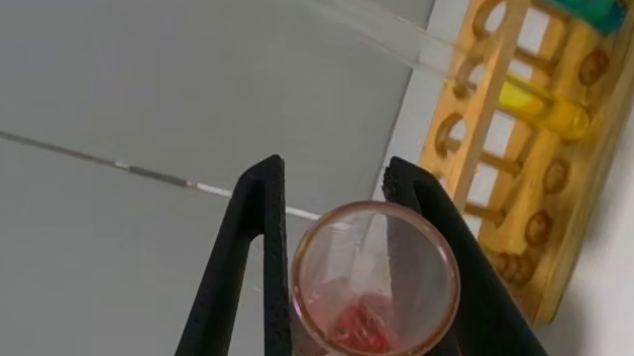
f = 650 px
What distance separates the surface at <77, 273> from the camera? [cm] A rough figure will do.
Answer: roughly 46 cm
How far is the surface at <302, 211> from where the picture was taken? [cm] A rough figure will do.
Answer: roughly 52 cm
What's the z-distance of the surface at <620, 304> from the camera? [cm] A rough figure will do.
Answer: roughly 31 cm
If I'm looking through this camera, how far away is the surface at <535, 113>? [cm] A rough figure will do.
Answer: roughly 34 cm
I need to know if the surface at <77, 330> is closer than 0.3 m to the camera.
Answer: no
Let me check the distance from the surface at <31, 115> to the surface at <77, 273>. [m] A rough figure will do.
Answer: roughly 0.12 m
